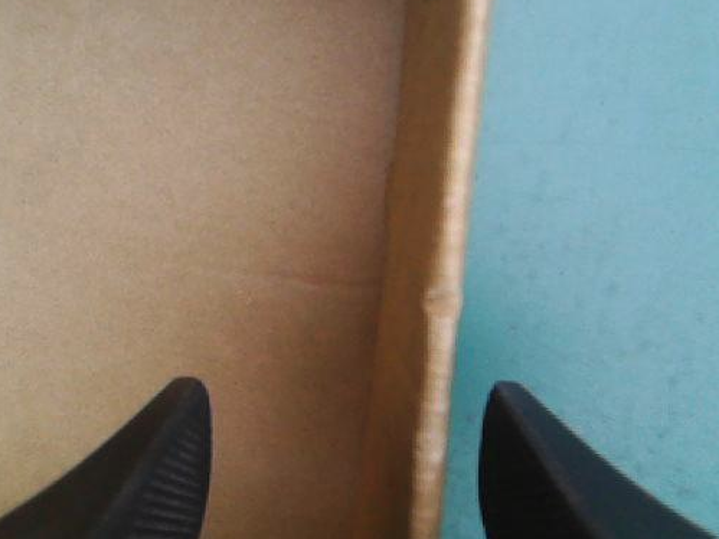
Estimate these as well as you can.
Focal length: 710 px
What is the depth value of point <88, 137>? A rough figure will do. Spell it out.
Nineteen centimetres
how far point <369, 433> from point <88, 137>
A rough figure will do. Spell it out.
Eleven centimetres
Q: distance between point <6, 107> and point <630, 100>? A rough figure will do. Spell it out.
Sixteen centimetres
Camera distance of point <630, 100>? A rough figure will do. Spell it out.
Eighteen centimetres
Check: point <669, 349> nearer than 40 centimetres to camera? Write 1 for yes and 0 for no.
1
